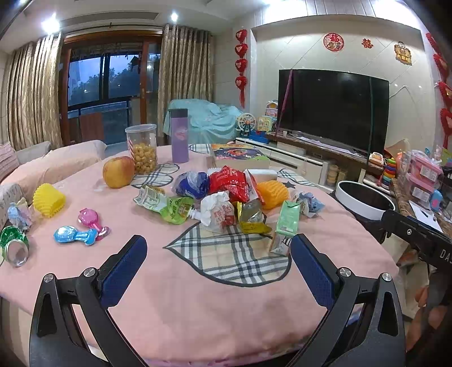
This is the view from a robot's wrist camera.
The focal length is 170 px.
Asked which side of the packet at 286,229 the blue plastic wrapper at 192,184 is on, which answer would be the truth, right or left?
left

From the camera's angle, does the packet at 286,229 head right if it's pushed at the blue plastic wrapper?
no

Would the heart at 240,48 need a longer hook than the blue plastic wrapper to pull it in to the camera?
yes

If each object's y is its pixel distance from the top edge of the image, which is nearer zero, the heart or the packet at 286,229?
the heart

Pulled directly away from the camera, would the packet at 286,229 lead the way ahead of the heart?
no

